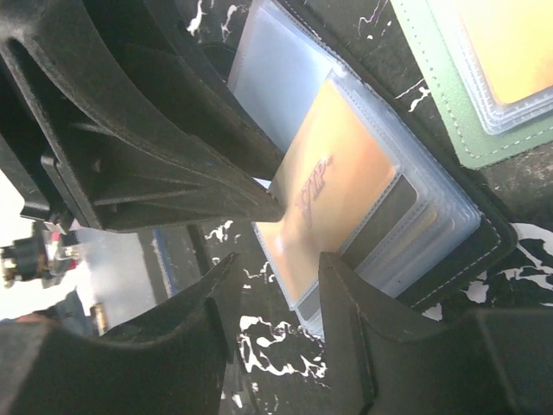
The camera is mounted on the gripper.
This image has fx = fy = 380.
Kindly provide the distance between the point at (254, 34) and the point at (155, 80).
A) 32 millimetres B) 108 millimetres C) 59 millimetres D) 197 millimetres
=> C
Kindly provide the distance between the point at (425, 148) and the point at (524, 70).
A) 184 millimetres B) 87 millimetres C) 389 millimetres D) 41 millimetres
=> D
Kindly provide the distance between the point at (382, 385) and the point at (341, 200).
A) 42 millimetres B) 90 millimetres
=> B
